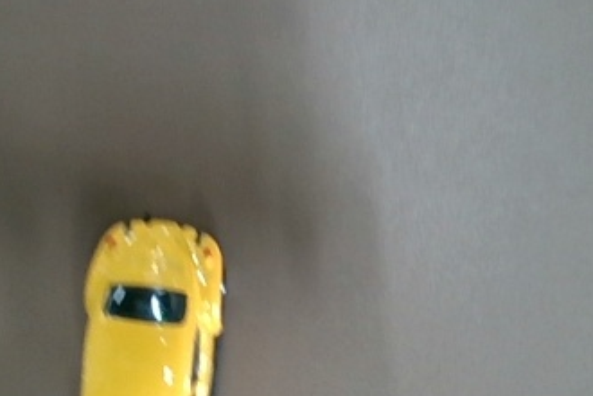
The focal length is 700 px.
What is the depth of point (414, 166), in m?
0.23
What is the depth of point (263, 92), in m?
0.23
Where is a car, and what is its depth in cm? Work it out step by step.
Position in the image: (148, 375)
Opposite edges: (83, 364), (212, 373)
Size in the image = √((212 - 83)² + (373 - 364)²) = 129 px
Physical size ≈ 4.2 cm
Depth = focal length × physical size / size in the image = 700 × 4.2 / 129 = 22.8 cm
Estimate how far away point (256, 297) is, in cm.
24.5
